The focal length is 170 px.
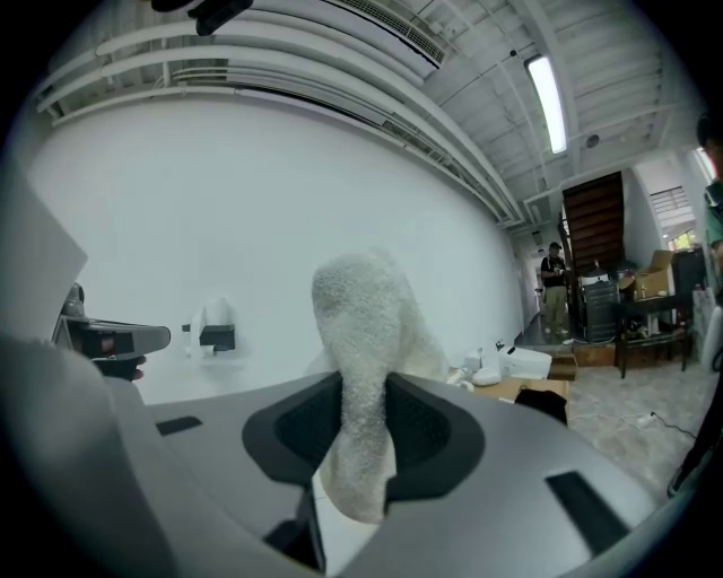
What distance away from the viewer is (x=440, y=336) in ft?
3.795

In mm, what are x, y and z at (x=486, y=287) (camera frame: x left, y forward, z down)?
(-1432, 1754, -11)

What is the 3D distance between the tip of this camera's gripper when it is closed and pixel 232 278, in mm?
687

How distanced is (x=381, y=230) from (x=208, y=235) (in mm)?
880

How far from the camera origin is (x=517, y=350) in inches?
59.55

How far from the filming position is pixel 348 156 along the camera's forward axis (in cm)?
96.4

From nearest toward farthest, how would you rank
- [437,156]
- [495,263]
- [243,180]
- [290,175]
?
1. [243,180]
2. [290,175]
3. [437,156]
4. [495,263]

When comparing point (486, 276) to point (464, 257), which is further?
point (486, 276)

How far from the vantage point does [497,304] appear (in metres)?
1.922

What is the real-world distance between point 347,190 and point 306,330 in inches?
31.44

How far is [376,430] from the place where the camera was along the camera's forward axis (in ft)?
0.308

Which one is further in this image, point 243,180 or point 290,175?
point 290,175

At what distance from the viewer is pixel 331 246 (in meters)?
0.814

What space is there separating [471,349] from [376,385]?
1.708 metres

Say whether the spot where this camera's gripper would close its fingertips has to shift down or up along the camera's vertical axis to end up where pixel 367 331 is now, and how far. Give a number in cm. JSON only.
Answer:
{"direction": "up", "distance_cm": 2.6}

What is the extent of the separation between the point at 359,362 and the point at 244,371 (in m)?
0.687

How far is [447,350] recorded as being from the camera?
1187 mm

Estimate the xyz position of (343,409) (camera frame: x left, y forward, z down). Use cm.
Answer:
(1.3, 9.6, 7.8)

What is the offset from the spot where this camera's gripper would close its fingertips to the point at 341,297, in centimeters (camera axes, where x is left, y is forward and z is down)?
(0.7, 0.2, -4.7)

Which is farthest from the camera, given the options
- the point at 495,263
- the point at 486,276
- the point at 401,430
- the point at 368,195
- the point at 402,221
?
the point at 495,263

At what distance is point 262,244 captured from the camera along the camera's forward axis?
0.644 metres

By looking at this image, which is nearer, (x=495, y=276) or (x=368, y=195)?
(x=368, y=195)

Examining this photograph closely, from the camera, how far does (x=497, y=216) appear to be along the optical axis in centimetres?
226.9

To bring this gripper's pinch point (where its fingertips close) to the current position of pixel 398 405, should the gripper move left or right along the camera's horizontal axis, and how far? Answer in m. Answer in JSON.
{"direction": "right", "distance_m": 0.027}

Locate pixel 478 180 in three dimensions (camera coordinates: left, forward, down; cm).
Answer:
(-132.2, 156.1, -125.4)

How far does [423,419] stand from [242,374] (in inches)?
28.65

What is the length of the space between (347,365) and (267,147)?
3.673 ft
